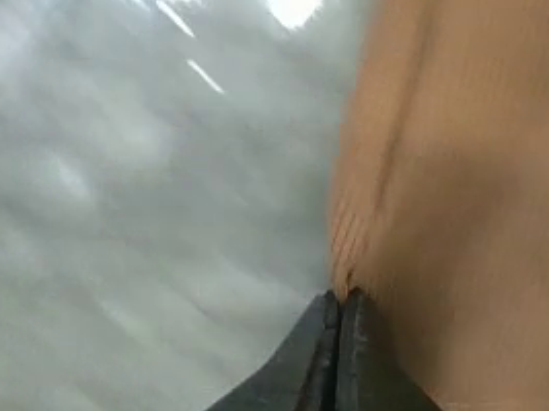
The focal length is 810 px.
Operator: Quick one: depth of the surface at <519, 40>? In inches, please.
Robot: 4.8
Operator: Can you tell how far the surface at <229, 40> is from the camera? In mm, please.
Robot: 135
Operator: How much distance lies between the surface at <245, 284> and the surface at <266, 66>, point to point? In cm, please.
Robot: 4.3
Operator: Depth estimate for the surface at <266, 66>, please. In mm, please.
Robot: 135
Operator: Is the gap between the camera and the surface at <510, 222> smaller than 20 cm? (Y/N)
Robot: Y
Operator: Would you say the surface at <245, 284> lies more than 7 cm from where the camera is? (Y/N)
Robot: Y
